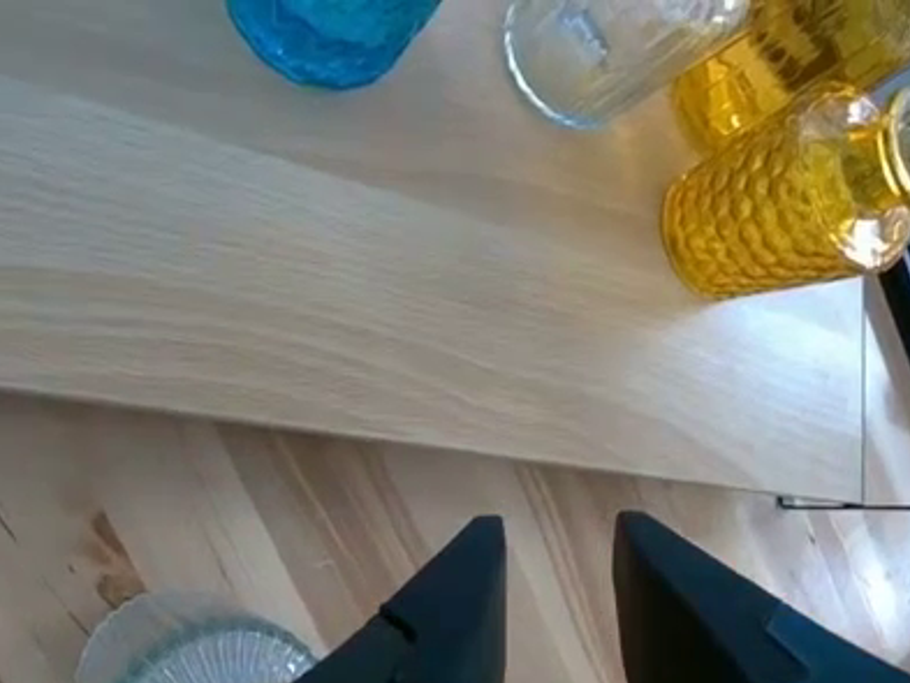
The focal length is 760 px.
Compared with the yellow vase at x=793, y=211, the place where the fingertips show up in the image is lower.
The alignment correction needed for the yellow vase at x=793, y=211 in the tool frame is 9.6 centimetres right and 3.0 centimetres up.
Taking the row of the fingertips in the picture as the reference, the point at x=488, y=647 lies below it.
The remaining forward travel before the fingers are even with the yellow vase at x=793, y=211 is 18.2 centimetres.
